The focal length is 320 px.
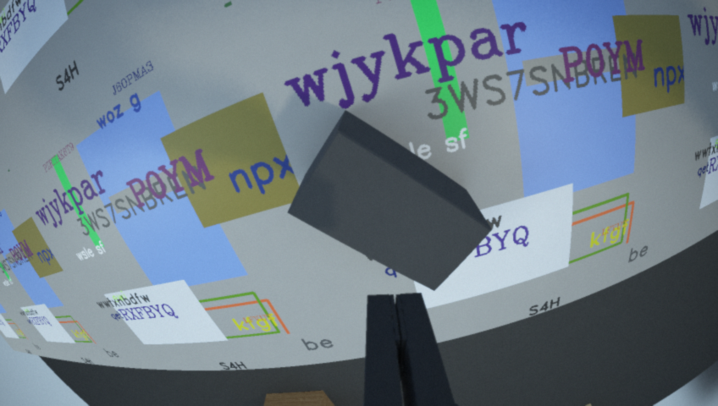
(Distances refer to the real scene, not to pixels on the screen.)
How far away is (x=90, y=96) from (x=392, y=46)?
20.8cm

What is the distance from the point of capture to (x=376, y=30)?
0.15m

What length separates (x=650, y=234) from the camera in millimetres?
204

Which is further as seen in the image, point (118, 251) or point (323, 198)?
point (118, 251)

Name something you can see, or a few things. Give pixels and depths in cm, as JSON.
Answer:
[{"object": "box", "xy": [389, 204], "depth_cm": 14.1}]

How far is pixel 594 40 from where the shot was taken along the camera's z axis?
14.3 centimetres

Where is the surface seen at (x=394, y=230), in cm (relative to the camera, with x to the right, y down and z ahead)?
(1.6, 1.3, 14.7)

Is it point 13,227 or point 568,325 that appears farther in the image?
point 568,325

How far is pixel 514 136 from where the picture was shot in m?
0.17

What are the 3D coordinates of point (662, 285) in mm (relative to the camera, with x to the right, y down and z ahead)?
(1975, 537, 1392)

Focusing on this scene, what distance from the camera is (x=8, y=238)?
0.756ft

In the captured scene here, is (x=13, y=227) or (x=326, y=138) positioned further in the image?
(x=13, y=227)

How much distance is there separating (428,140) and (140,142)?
0.612ft

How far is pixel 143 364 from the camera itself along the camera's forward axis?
0.993 feet

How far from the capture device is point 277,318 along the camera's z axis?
0.24 meters

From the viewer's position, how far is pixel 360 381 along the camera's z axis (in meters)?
1.69

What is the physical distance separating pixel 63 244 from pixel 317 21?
0.31 meters

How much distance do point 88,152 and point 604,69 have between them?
1.198 feet
